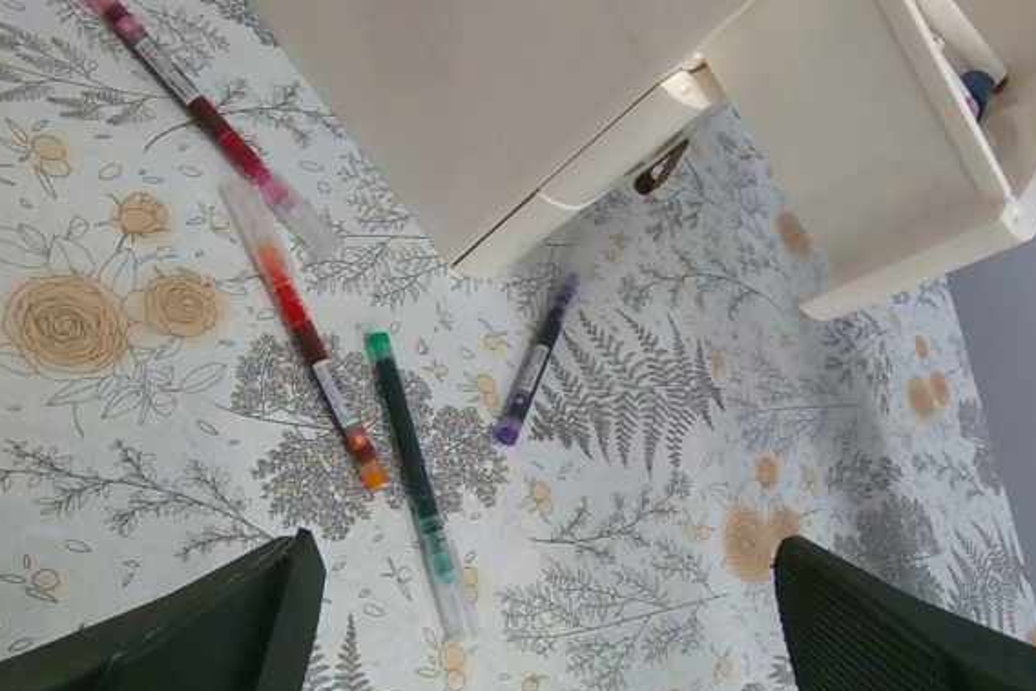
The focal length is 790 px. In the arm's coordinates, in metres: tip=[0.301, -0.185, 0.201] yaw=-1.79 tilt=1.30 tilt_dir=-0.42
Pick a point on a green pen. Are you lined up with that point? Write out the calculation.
Green pen: pixel (445, 582)
Spot straight below the gripper: (245, 640)
Offset right in the picture: about 0.079 m
Offset up in the picture: about 0.031 m
Picture right, in the arm's axes = (cos(yaw), sin(yaw)) = (cos(-1.79), sin(-1.79)) = (-0.217, -0.976)
Picture up, in the arm's axes = (-sin(yaw), cos(yaw)) = (0.976, -0.217)
Move = offset right * picture right + offset up * picture up = 0.079 * (-0.217, -0.976) + 0.031 * (0.976, -0.217) = (0.013, -0.084) m
Goal = tip + move = (0.301, -0.185) + (0.013, -0.084) = (0.314, -0.269) m
Length of the move = sqrt(0.013^2 + (-0.084)^2) = 0.085 m
Lined up (within 0.02 m)? 0.085 >= 0.02, so no
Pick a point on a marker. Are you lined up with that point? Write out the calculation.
Marker: pixel (252, 223)
Spot straight below the gripper: (245, 640)
Offset right in the picture: about -0.023 m
Offset up in the picture: about 0.174 m
Picture right, in the arm's axes = (cos(yaw), sin(yaw)) = (cos(-1.79), sin(-1.79)) = (-0.217, -0.976)
Picture up, in the arm's axes = (-sin(yaw), cos(yaw)) = (0.976, -0.217)
Move = offset right * picture right + offset up * picture up = -0.023 * (-0.217, -0.976) + 0.174 * (0.976, -0.217) = (0.175, -0.015) m
Goal = tip + move = (0.301, -0.185) + (0.175, -0.015) = (0.476, -0.200) m
Length of the move = sqrt(0.175^2 + (-0.015)^2) = 0.176 m
Lined up (within 0.02 m)? 0.176 >= 0.02, so no
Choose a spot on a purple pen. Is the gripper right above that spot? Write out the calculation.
Purple pen: pixel (526, 383)
Spot straight below the gripper: (245, 640)
Offset right in the picture: about 0.117 m
Offset up in the picture: about 0.135 m
Picture right, in the arm's axes = (cos(yaw), sin(yaw)) = (cos(-1.79), sin(-1.79)) = (-0.217, -0.976)
Picture up, in the arm's axes = (-sin(yaw), cos(yaw)) = (0.976, -0.217)
Move = offset right * picture right + offset up * picture up = 0.117 * (-0.217, -0.976) + 0.135 * (0.976, -0.217) = (0.106, -0.143) m
Goal = tip + move = (0.301, -0.185) + (0.106, -0.143) = (0.407, -0.328) m
Length of the move = sqrt(0.106^2 + (-0.143)^2) = 0.178 m
Lined up (within 0.02 m)? 0.178 >= 0.02, so no
